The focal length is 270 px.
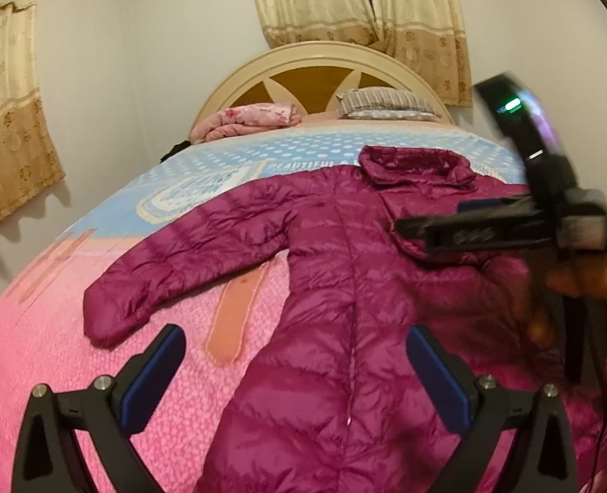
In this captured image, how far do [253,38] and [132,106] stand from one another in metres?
1.092

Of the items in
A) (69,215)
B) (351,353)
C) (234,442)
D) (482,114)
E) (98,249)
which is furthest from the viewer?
(482,114)

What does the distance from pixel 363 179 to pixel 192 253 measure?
295 millimetres

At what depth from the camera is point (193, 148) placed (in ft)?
3.707

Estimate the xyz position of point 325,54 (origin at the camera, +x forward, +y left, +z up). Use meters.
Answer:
(1.319, -0.152, 1.201)

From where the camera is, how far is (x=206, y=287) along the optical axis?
0.278 m

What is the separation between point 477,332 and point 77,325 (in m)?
0.419

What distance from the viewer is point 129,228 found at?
0.441 m

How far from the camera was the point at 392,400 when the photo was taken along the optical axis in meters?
0.138

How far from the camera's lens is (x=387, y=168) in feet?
1.579

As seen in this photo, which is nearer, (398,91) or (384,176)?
(384,176)

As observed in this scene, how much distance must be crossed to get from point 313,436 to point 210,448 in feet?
0.201

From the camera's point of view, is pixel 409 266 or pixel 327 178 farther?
pixel 327 178

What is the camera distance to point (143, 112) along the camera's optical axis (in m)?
1.621

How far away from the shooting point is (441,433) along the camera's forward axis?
11.1 centimetres

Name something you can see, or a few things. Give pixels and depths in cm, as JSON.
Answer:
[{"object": "folded pink blanket", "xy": [254, 118], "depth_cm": 113.5}, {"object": "striped pillow", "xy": [382, 102], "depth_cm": 125.4}, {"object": "rounded headboard", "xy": [318, 64], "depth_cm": 135.9}]

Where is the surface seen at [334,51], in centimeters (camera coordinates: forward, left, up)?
(129.9, -21.1, 121.8)

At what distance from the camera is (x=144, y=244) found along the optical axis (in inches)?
12.18
